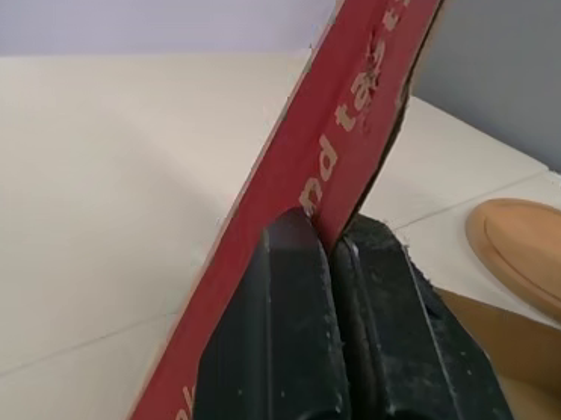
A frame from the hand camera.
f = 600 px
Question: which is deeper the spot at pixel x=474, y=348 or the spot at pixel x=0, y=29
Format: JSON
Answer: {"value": "spot at pixel x=0, y=29"}

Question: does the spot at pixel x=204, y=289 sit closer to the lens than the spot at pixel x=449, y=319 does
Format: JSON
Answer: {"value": false}

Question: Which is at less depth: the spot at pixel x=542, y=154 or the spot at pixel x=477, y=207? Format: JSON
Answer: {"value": "spot at pixel x=477, y=207"}

